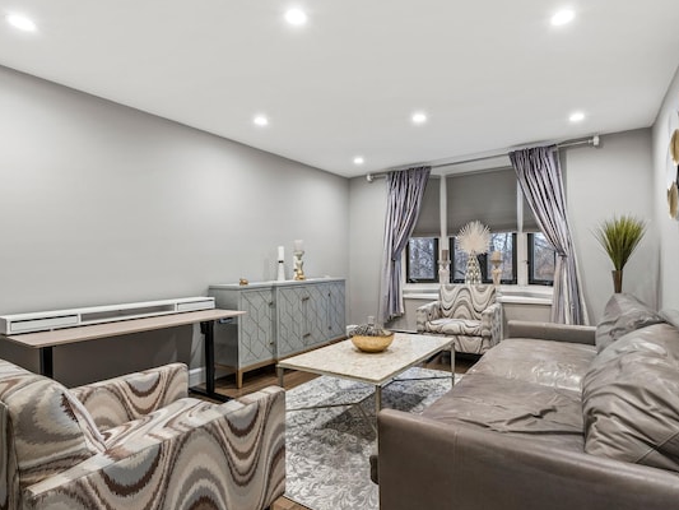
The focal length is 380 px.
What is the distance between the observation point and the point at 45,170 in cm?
274

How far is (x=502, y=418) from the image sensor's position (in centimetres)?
166

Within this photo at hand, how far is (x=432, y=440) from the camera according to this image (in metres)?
1.24

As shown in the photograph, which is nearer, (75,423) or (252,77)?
(75,423)

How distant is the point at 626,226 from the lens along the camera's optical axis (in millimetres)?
3499

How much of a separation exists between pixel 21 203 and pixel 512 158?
4.71m

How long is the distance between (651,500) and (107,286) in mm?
3426

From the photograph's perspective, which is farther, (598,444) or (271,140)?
(271,140)

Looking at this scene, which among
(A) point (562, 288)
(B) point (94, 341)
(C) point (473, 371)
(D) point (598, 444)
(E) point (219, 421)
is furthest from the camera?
(A) point (562, 288)

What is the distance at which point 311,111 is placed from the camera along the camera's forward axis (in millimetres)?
3420

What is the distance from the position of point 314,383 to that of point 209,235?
181 centimetres

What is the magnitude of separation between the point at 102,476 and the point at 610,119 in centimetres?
457

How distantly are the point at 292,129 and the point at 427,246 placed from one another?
8.78ft

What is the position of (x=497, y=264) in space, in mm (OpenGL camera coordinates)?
(1992, -120, -4778)

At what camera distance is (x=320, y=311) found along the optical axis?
4670 mm

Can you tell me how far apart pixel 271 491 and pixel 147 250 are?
2444 millimetres

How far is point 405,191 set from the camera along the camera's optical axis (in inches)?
209

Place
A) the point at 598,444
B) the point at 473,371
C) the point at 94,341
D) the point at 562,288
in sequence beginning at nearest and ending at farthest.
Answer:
the point at 598,444, the point at 473,371, the point at 94,341, the point at 562,288

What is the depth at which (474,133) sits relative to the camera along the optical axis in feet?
13.1

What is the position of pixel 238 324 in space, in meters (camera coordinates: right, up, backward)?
(-0.95, -0.66, -3.61)

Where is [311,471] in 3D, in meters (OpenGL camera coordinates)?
(-0.16, -1.22, -2.14)

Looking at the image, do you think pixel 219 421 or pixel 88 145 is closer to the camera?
pixel 219 421

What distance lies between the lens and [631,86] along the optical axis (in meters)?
2.94
